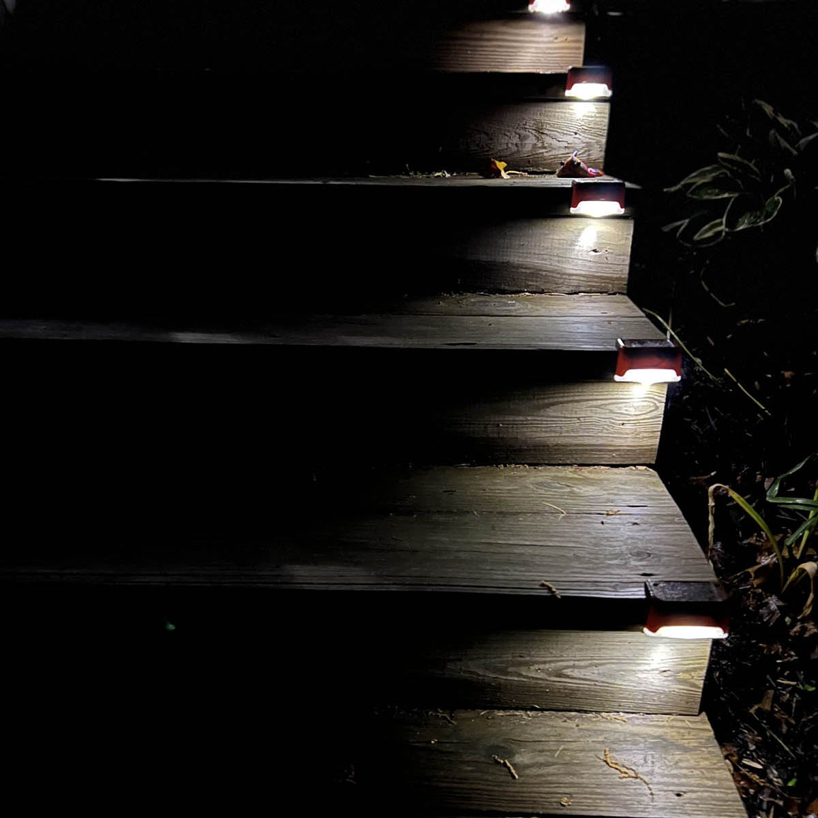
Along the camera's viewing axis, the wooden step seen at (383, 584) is 4.4 ft out.
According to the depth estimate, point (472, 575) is 4.5 ft from the camera.
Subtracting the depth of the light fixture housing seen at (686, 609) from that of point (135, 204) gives 1.5 ft.
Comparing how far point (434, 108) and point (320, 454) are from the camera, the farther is point (434, 108).
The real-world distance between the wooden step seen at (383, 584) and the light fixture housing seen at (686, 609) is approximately 1.3 ft.
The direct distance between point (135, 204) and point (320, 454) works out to 1.9 ft.
